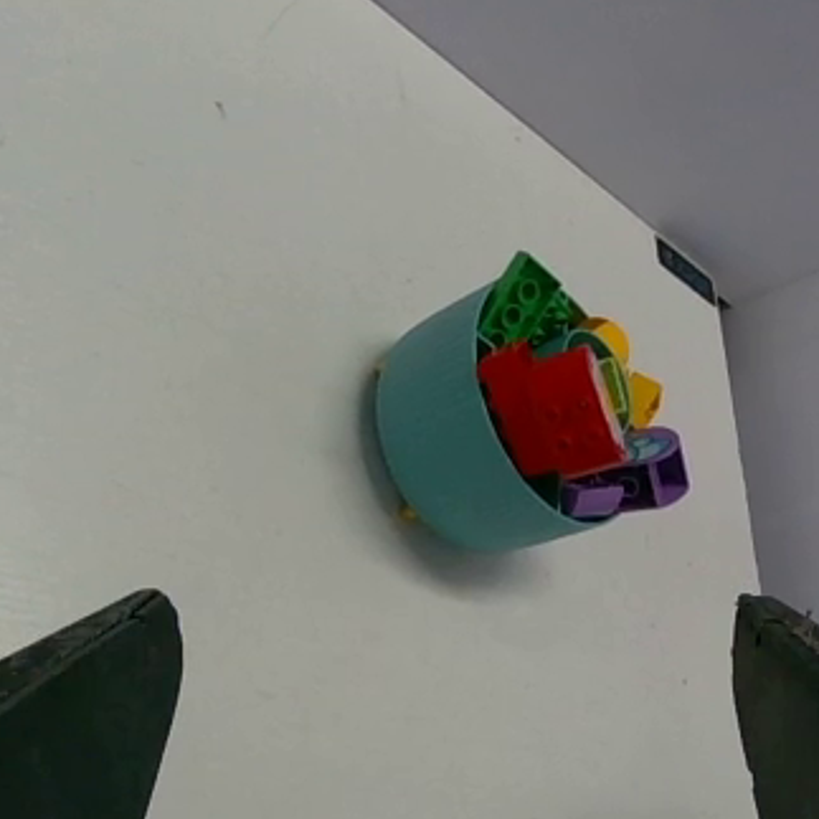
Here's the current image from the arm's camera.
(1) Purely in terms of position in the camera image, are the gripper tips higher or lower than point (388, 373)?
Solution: In the camera image, the gripper tips appear lower than point (388, 373).
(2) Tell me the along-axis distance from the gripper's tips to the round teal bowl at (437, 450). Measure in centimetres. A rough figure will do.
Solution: 27 centimetres forward.
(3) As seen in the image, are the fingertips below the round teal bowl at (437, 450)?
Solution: Yes.
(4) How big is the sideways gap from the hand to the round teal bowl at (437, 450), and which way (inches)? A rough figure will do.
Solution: Probably 1 inch to the left.
